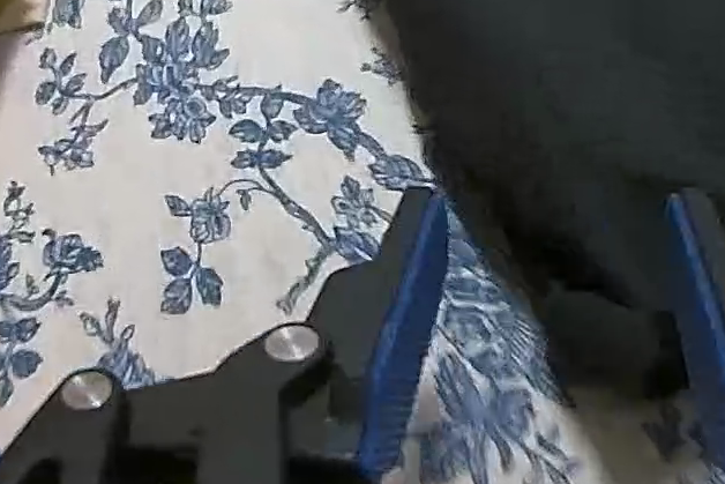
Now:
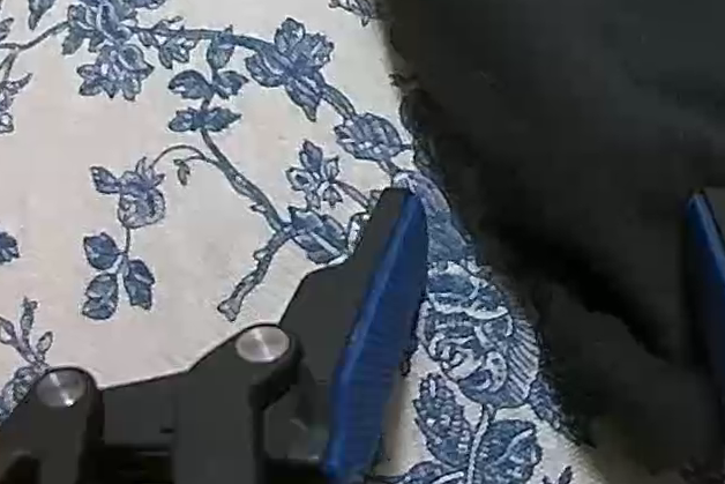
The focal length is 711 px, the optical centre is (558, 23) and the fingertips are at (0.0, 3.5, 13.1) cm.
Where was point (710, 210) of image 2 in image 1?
[689, 220]
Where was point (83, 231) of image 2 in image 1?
[160, 246]
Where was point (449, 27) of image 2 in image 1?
[459, 83]
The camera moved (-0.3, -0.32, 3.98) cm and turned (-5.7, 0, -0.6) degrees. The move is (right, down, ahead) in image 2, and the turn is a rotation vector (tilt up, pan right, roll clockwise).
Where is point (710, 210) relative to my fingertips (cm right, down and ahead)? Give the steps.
Same point in image 1: (689, 220)
Lens distortion: small
With the camera's turn undone = (689, 220) rotated by (5.7, 0, 0.6) degrees = (684, 147)
Disparity in y = 147 - 210 = -63 px
Pixels from centre = 147 - 23 = 124 px
Depth = (focal length * move down - pixels from centre * move ahead) / disparity = (711 * (-0.32) - 124 * 3.98) / (-63) = (-227.52 - 493.52) / (-63) = -721.04 / (-63) = 11.4 cm
Right of the camera: about 2.6 cm
Down from the camera: about 3.2 cm
From the fingertips = (right, down, depth) - fingertips = (2.6, 3.2, 11.4) - (0.0, 3.5, 13.1) = (2.6, -0.3, -1.7) cm
Between the fingers? maybe
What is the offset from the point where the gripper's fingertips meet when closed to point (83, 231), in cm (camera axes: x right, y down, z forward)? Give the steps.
Same point in image 1: (160, 246)
Lens distortion: too large to triangulate
Depth by eye: about 11.8 cm
Right of the camera: about -9.8 cm
Down from the camera: about 4.3 cm
From the fingertips = (right, down, depth) - fingertips = (-9.8, 4.3, 11.8) - (0.0, 3.5, 13.1) = (-9.8, 0.8, -1.3) cm
Between the fingers? no
